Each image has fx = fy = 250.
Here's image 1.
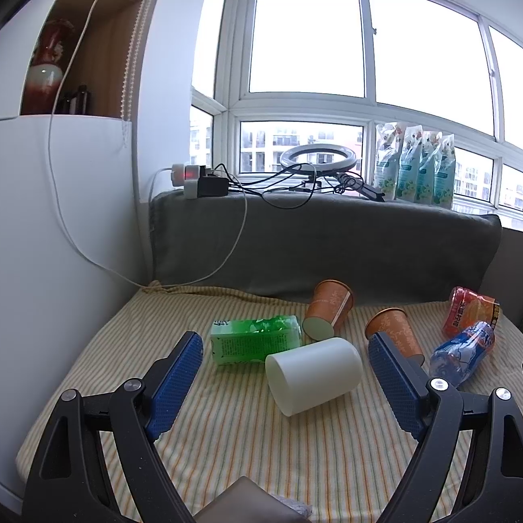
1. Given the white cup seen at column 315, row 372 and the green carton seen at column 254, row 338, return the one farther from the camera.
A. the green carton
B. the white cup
A. the green carton
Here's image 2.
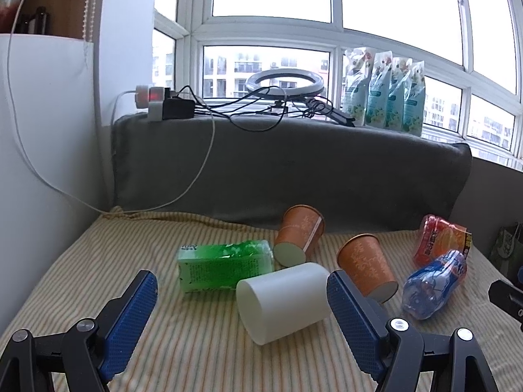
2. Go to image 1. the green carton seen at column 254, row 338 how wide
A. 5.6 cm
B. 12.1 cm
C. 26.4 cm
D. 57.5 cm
A. 5.6 cm
